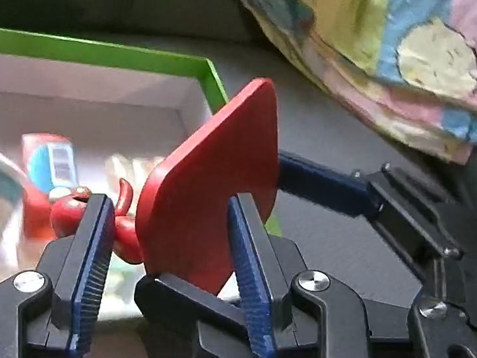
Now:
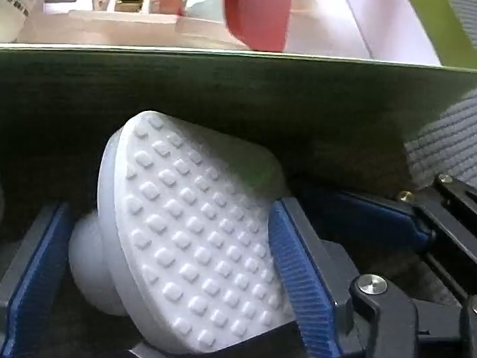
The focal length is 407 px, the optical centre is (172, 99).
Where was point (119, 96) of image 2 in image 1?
hidden
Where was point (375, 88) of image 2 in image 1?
hidden
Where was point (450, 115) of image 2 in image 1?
hidden
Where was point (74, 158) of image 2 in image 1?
hidden
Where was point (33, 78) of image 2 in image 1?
out of view
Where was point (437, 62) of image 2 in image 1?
hidden
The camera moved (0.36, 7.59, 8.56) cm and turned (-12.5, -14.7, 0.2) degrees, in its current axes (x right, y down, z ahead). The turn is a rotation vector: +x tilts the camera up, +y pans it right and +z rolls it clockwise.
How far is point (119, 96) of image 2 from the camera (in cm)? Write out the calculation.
Match in image 1: hidden, so can't triangulate
Depth ≈ 12.5 cm
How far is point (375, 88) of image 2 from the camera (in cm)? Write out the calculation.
Match in image 1: hidden, so can't triangulate
Depth ≈ 14.2 cm
